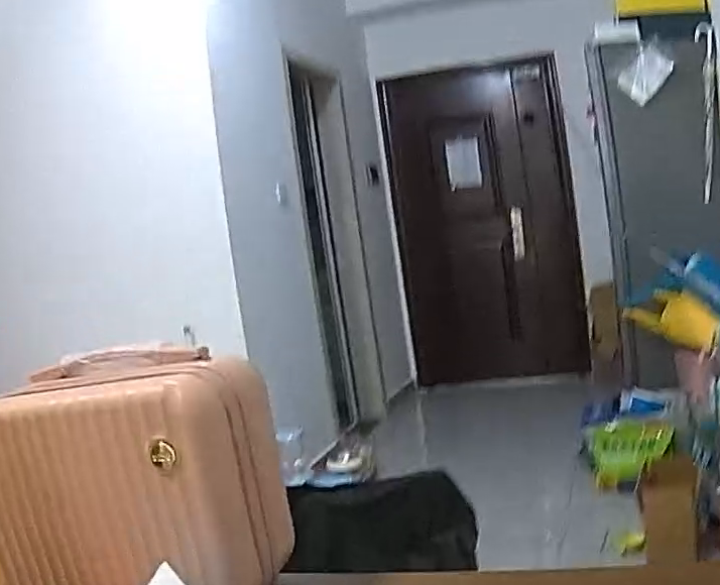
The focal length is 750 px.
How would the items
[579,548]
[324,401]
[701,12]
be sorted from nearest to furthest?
[579,548] < [701,12] < [324,401]

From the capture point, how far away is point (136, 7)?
9.702ft

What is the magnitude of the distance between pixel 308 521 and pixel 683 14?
2.626 m

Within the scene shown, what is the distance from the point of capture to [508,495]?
2.908 meters

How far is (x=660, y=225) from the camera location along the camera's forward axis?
2869 mm

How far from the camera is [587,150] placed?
4576 mm

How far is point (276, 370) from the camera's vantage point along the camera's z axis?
322.0 cm

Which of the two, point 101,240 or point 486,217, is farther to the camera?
point 486,217

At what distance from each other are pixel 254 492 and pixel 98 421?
0.155 m

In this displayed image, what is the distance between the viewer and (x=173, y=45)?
9.577ft

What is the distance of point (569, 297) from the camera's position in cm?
470.7

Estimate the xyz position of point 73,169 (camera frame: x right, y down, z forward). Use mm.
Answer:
(-1254, -572, 3106)

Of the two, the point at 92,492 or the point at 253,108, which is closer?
the point at 92,492

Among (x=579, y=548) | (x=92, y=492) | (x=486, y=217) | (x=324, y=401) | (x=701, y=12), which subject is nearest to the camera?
(x=92, y=492)

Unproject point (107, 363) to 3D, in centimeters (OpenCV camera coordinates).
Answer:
(-24.6, 6.2, 70.0)

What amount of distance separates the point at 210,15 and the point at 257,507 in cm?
271.1

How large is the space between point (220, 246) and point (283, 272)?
51.7cm

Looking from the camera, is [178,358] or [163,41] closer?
[178,358]

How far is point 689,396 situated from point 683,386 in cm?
11.1

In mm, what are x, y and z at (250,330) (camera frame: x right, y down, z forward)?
(-444, 147, 3027)

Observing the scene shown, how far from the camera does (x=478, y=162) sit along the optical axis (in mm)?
4811

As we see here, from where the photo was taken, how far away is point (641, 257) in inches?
114.58

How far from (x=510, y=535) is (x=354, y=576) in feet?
6.574
